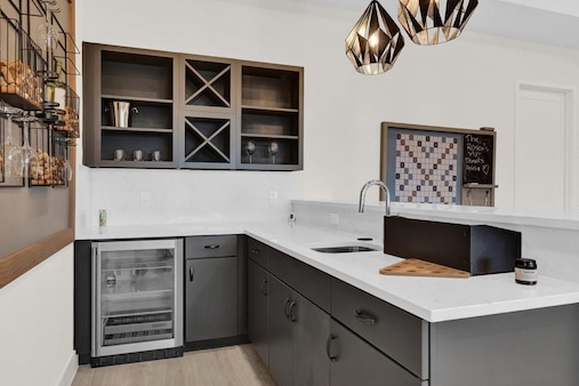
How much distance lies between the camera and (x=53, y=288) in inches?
80.5

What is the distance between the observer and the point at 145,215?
335 centimetres

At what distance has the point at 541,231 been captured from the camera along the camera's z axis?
5.06 feet

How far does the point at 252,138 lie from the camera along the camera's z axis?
3.64 m

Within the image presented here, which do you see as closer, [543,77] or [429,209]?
[429,209]

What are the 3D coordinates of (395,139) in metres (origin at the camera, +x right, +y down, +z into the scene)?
(1.11, -0.56, 4.25)

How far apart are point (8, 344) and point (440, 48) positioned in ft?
15.0

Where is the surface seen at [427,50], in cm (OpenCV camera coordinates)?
(150, -154, 441)

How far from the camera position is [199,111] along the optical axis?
3.23 meters

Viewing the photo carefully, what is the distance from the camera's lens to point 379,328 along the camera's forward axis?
1.33 metres

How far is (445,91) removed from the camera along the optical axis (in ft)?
14.8

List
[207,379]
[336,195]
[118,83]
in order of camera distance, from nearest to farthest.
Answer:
[207,379]
[118,83]
[336,195]

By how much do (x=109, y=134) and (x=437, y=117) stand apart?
336 centimetres

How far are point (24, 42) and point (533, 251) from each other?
83.9 inches

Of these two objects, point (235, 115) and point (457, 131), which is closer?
point (235, 115)

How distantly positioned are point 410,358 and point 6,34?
1.68m

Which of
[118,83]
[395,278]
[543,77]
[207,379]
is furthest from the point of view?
[543,77]

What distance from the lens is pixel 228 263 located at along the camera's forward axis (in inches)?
118

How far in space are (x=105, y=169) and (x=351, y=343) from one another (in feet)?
8.43

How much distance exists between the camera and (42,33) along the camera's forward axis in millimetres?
1584

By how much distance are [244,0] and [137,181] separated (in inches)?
74.7

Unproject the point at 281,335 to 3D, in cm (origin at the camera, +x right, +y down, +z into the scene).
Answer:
(-5, 80, 225)
